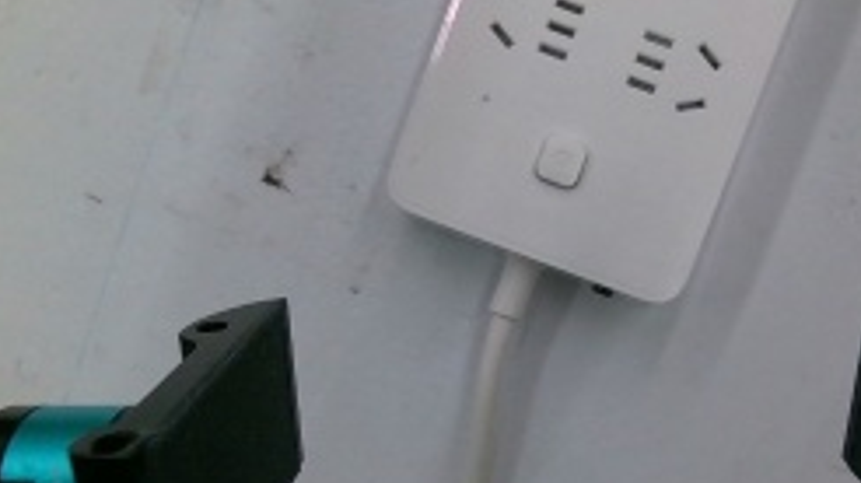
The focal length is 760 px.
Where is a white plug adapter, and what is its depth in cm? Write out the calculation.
Position in the image: (582, 113)
Opposite edges: (449, 4), (751, 115)
Size in the image = √((751 − 449)² + (115 − 4)²) = 322 px
Real size ≈ 8.6 cm
Distance = focal length × real size / size in the image = 760 × 8.6 / 322 = 20.3 cm
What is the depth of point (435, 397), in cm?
23.8
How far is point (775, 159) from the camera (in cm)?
23.0
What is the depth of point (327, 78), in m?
0.233
